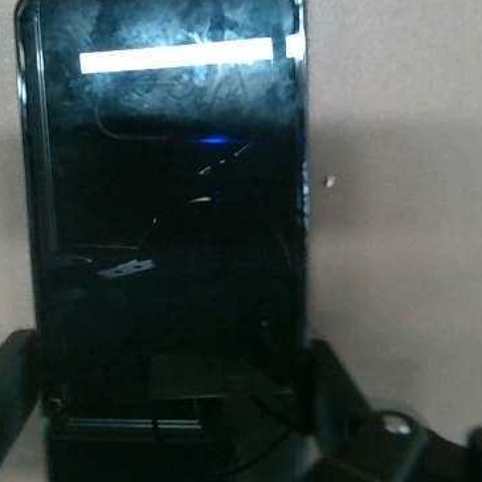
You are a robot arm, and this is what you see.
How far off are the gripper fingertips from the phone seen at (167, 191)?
67 mm.
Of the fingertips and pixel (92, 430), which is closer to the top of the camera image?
The fingertips.
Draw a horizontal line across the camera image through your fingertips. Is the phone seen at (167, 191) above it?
Yes.
